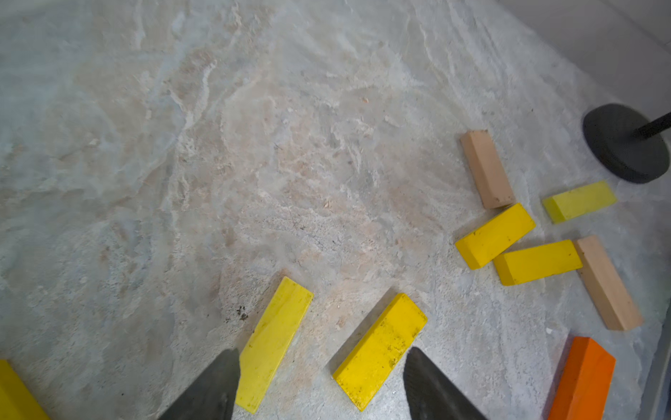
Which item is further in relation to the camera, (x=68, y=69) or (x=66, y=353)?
(x=68, y=69)

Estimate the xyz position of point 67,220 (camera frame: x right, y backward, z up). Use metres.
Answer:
(-0.216, -0.180, -0.008)

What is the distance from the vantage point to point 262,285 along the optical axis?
19.9 centimetres

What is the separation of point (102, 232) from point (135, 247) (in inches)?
1.14

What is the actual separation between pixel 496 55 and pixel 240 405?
1.671 feet

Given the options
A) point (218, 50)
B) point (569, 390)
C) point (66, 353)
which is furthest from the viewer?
point (218, 50)

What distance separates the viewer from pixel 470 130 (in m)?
0.317

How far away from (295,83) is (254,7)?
11.7 cm

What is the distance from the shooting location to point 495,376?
8.66 inches

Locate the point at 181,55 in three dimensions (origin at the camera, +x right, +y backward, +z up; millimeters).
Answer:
(-167, -257, 156)

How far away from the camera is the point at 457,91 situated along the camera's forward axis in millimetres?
336

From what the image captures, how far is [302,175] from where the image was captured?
0.242 metres

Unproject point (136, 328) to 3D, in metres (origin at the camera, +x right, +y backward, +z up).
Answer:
(-0.148, -0.167, -0.083)

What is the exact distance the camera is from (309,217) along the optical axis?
22.9 cm

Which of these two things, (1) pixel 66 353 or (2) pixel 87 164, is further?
(2) pixel 87 164

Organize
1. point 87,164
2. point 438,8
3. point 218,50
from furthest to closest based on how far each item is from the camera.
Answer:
point 438,8 → point 218,50 → point 87,164

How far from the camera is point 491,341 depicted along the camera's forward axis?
23.0 centimetres

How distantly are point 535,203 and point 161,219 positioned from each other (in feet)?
1.316

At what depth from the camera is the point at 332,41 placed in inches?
12.38

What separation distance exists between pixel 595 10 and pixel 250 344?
2.166 ft

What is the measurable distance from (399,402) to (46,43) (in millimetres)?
454

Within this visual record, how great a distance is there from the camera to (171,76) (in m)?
0.246

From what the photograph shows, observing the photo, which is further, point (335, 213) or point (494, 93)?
point (494, 93)
